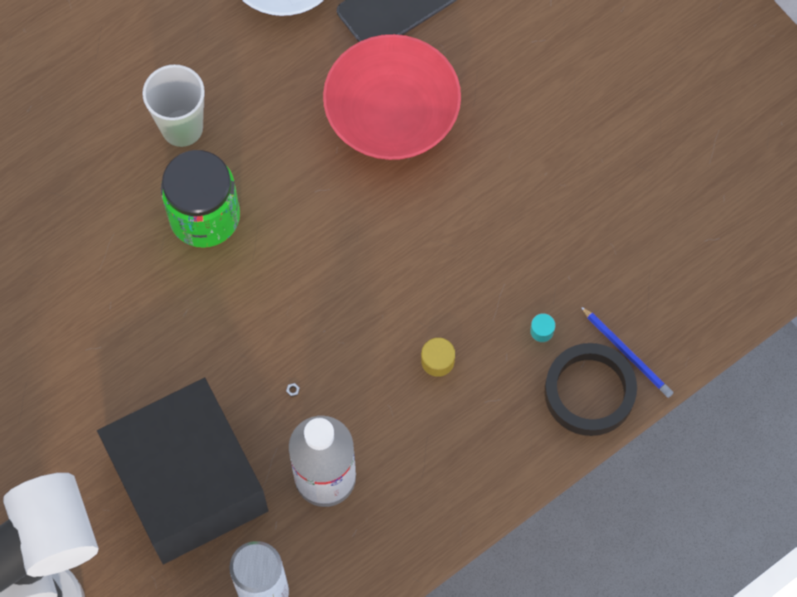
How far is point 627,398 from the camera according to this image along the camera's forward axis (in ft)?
7.124

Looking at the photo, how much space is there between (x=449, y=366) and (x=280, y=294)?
213 mm

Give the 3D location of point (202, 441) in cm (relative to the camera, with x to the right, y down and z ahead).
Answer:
(-20.7, 15.1, 208.2)

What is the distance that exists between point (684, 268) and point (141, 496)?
0.667 m

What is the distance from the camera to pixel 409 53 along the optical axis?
91.03 inches

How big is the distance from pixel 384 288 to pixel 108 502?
390 millimetres

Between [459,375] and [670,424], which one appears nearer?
[459,375]

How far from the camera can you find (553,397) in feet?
7.126

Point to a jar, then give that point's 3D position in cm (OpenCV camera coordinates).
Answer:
(200,198), at (-21.7, -11.0, 216.7)

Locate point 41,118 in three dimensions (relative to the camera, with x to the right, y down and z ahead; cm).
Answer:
(-41.8, -21.0, 231.4)

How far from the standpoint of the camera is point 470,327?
7.301 feet

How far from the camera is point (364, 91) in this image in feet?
7.611

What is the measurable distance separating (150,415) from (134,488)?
80 millimetres

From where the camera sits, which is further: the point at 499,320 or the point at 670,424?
the point at 670,424

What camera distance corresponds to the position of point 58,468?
2170mm

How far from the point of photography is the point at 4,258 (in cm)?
225.4

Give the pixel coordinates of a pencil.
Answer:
(628, 353)

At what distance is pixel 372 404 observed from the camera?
2.195 m

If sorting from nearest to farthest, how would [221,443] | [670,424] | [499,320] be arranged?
[221,443] → [499,320] → [670,424]
